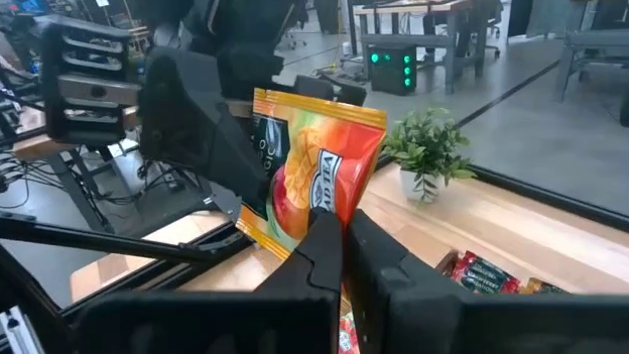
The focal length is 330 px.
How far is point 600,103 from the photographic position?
262.4 cm

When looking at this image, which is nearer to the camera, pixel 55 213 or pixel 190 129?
pixel 190 129

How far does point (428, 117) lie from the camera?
1.926 ft

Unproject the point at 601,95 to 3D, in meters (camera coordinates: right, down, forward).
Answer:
(2.420, -0.689, 2.740)

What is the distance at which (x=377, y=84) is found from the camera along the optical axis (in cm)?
382.6

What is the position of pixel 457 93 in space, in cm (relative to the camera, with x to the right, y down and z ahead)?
(146.4, -85.9, 334.0)

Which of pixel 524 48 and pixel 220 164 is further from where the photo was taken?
pixel 524 48

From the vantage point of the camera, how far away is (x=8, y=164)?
1.46m

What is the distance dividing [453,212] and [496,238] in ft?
0.28

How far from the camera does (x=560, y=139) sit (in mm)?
2277

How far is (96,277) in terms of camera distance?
590 millimetres

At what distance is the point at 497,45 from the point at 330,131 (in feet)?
16.87

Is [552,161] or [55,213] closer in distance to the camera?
[552,161]

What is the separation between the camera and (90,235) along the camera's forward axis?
1.433 ft

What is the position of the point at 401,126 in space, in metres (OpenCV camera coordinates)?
(0.158, -0.091, 0.591)

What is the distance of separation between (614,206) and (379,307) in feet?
7.23

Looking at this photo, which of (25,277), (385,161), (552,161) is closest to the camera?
(25,277)

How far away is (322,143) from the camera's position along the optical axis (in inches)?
4.46

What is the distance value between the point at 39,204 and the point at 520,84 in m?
4.45

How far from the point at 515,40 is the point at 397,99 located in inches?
86.98

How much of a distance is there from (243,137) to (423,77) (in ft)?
13.36

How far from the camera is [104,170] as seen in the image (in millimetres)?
2580

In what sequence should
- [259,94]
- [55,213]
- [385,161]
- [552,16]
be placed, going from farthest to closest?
[552,16] → [55,213] → [385,161] → [259,94]
